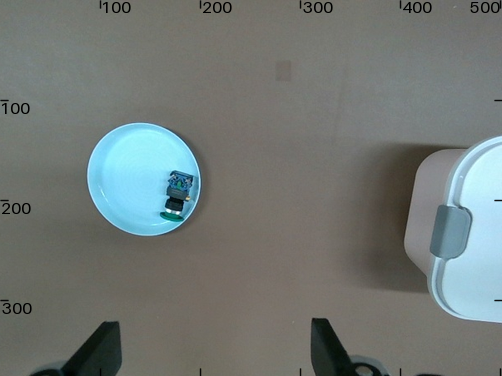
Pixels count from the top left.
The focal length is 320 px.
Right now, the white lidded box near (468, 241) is 370 millimeters from the gripper tips.
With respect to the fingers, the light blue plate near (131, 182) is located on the left.
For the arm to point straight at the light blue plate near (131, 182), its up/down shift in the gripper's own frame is 64 millimeters up.
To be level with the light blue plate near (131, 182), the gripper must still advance 381 millimeters.
